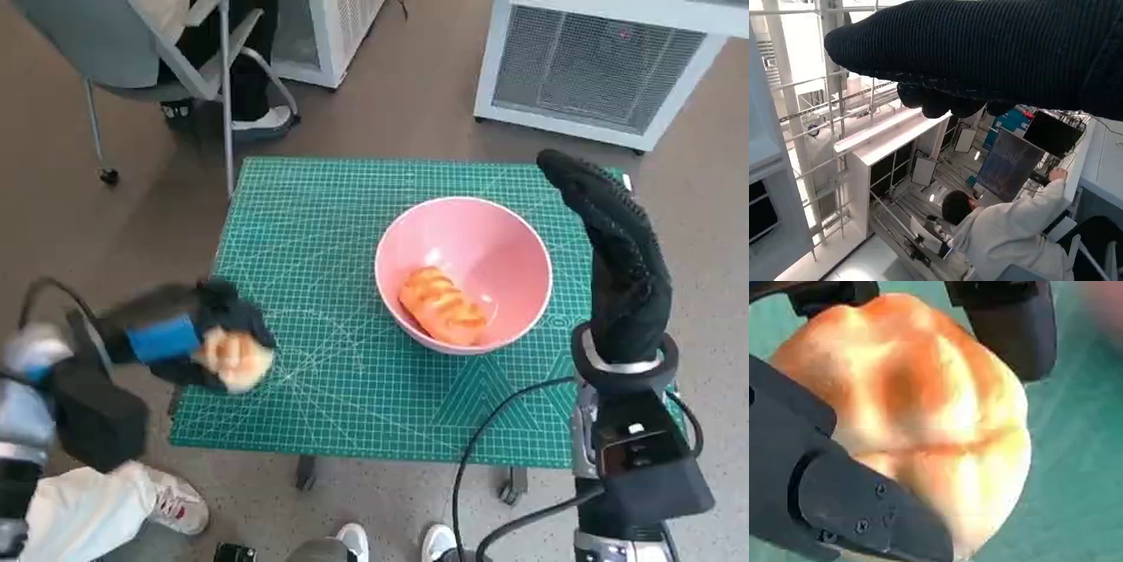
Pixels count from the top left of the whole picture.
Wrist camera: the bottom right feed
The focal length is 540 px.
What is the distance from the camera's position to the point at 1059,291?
0.364m

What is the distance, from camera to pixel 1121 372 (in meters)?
0.316

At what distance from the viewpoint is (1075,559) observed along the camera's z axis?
23.4cm

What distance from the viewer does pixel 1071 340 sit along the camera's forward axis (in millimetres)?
330

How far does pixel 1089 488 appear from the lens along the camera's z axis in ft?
0.851

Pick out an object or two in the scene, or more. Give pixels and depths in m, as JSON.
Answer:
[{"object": "bun", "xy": [918, 407], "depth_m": 0.121}]
